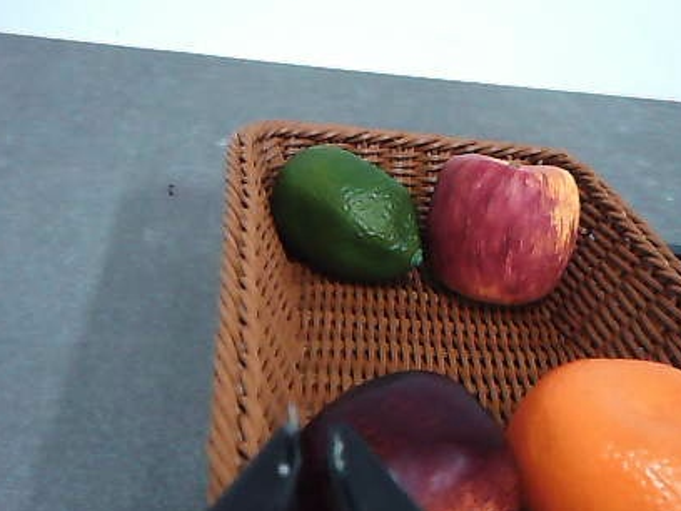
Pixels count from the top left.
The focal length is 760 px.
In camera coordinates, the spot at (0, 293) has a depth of 348 mm.
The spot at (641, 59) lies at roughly 752 mm from the camera.
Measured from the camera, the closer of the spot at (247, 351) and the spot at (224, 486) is the spot at (224, 486).
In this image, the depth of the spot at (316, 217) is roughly 357 mm.
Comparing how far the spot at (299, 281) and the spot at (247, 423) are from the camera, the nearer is the spot at (247, 423).
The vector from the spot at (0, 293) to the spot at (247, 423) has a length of 195 mm.
